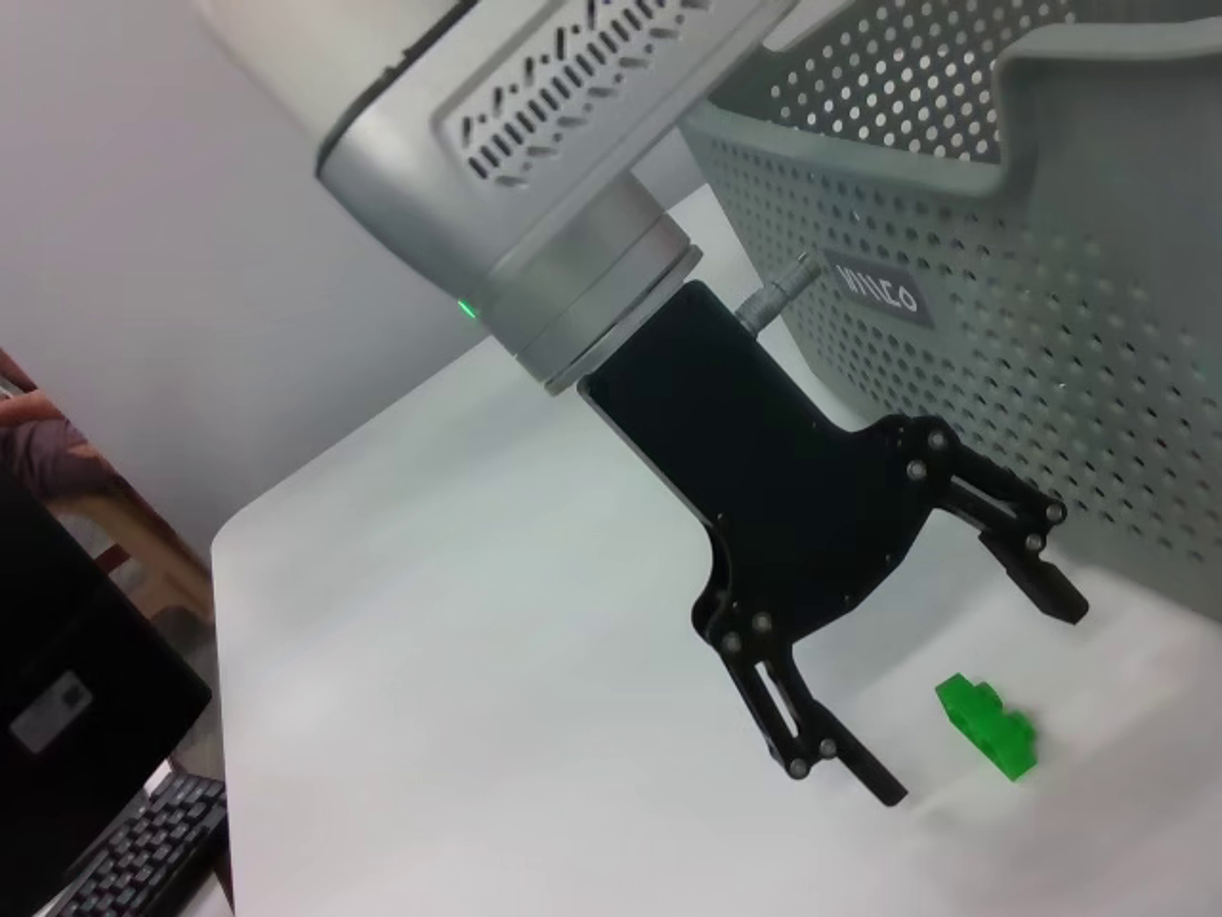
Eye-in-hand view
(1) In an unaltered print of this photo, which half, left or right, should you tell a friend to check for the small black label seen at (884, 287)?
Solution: Right
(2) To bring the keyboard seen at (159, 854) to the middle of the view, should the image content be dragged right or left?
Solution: Right
